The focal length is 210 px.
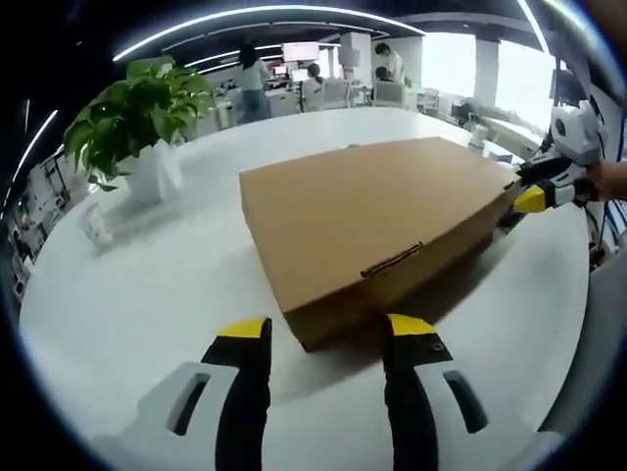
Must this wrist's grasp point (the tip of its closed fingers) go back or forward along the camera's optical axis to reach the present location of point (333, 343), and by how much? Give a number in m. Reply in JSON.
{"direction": "forward", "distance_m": 0.027}

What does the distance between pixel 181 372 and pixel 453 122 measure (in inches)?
204.90

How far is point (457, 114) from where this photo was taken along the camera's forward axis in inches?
133.40

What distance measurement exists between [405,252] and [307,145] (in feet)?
1.509

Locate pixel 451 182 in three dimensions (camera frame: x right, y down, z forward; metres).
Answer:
(0.118, -0.042, 0.161)

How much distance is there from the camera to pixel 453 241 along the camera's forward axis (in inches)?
5.00

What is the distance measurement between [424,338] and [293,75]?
355.7 centimetres

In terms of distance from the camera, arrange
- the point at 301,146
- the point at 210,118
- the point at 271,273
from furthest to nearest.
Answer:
the point at 210,118
the point at 301,146
the point at 271,273

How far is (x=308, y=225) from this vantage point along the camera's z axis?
12.5 cm

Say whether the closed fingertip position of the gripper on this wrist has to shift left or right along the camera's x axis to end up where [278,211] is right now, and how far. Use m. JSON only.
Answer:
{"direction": "left", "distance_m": 0.027}

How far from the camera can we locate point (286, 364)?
5.46 inches

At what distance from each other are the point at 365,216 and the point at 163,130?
1.046 feet

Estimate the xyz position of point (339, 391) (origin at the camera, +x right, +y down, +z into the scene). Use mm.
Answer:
(13, 122, 121)

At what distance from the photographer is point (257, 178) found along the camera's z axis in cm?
18.1

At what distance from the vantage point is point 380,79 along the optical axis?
2389 millimetres

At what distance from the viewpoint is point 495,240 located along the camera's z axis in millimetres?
220

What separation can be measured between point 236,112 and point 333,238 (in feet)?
9.263

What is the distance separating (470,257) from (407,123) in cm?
70.2

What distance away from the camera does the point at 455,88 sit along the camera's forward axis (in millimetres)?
3339

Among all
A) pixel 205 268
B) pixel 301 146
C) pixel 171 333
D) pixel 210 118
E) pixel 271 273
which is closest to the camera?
pixel 271 273

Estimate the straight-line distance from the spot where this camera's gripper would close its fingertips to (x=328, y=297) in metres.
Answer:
0.038

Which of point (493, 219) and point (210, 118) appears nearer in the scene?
point (493, 219)

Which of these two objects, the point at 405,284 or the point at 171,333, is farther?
the point at 171,333

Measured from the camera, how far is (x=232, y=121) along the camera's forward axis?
258.6cm

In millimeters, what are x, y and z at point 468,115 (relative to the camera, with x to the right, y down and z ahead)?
(3197, -2465, 3195)

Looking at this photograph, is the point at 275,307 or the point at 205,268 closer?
the point at 275,307

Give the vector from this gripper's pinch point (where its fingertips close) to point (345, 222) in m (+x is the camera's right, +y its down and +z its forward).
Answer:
(0.016, -0.054, 0.001)
